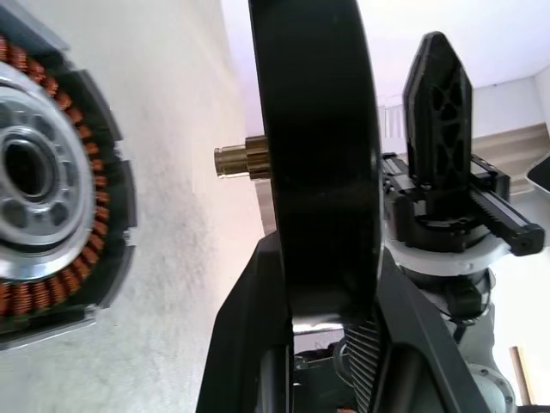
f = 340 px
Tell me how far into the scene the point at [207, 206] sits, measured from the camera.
About 317 mm.
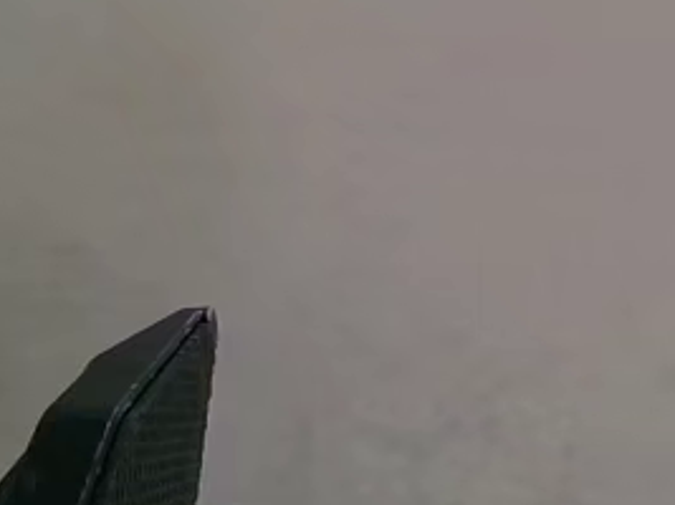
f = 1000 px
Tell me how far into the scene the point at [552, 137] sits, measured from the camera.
About 283 mm.
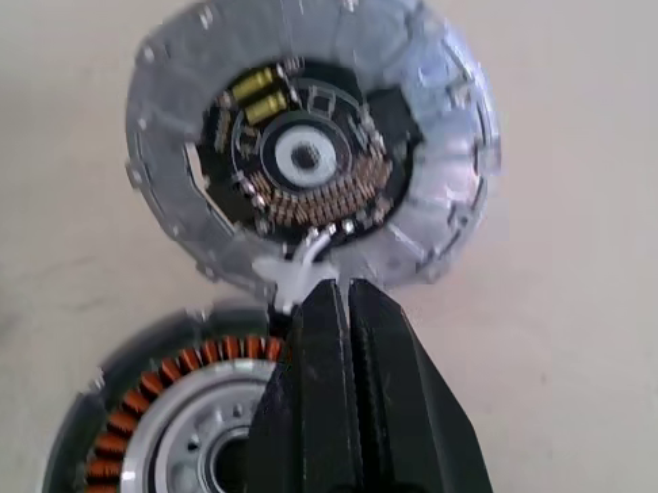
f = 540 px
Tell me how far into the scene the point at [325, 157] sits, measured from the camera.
About 135 mm.
